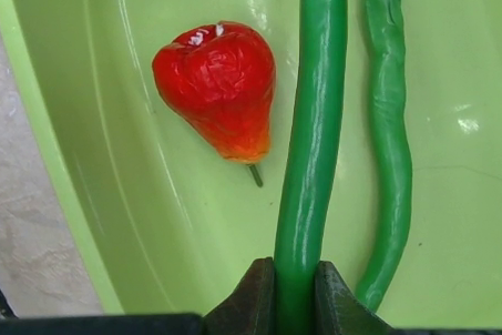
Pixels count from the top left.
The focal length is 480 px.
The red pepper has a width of 6.2 cm.
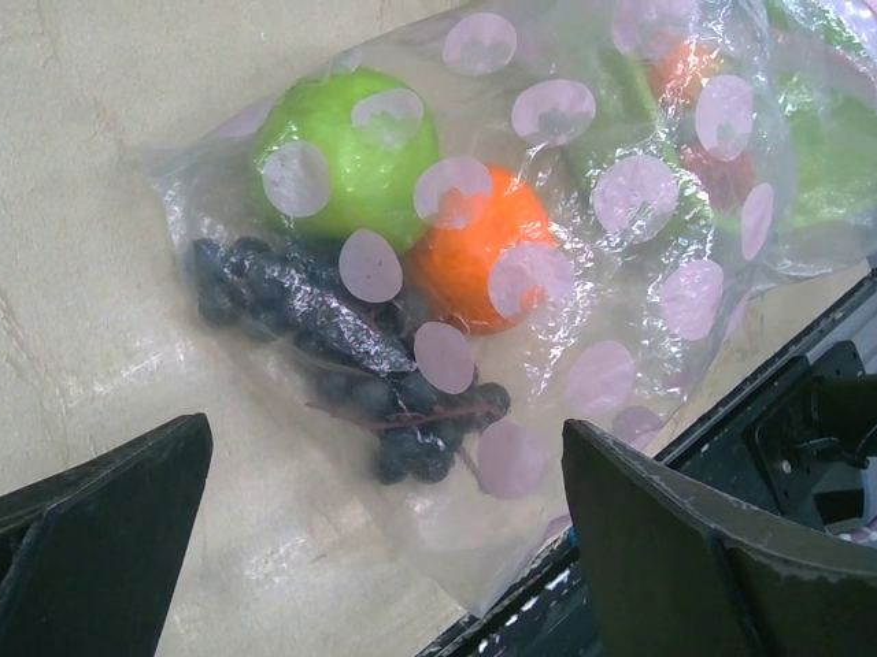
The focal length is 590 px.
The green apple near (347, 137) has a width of 6.4 cm.
